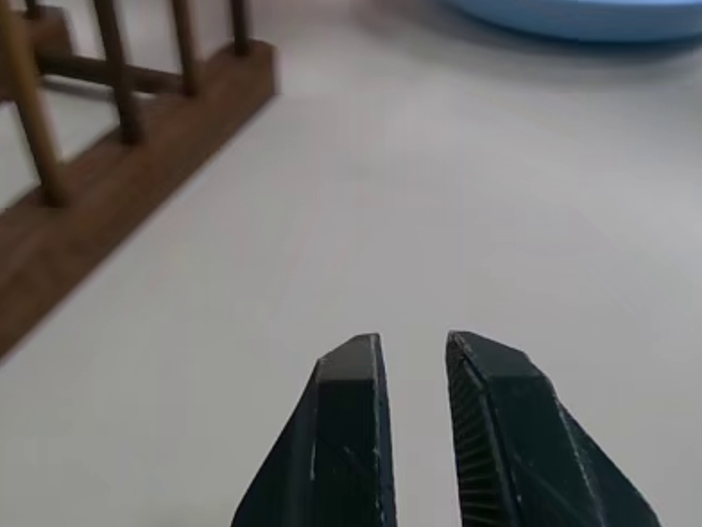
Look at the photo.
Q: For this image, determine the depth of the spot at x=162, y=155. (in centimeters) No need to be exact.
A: 24 centimeters
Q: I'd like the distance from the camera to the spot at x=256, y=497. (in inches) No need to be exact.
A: 3 inches
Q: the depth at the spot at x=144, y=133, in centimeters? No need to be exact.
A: 24 centimeters
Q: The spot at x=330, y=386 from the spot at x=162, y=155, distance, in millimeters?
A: 177 millimeters
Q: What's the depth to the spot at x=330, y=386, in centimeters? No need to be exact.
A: 8 centimeters
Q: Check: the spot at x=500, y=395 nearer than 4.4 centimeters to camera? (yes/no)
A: No
